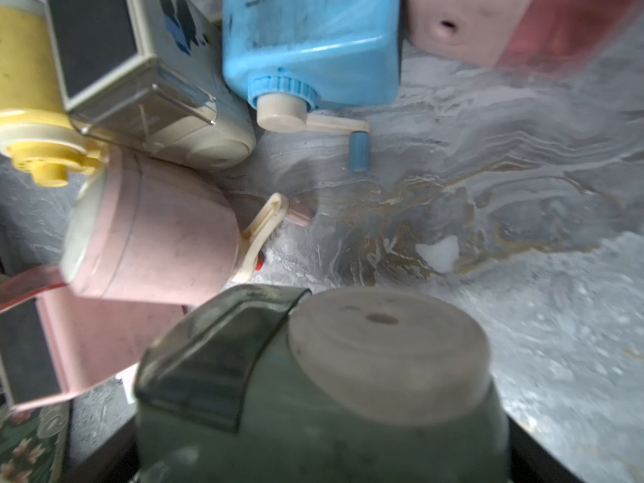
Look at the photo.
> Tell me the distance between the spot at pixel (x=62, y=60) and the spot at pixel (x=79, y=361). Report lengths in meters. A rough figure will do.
Roughly 0.13 m.
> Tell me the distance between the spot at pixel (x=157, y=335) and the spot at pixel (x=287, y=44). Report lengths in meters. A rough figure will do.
Roughly 0.17 m.
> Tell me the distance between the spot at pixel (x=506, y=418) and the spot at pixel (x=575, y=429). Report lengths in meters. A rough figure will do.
Roughly 0.10 m.
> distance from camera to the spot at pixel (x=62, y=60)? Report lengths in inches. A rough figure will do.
Roughly 4 in.
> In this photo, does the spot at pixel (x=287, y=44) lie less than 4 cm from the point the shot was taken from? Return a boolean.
False
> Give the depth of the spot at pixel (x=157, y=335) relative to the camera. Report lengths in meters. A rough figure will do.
Roughly 0.17 m.
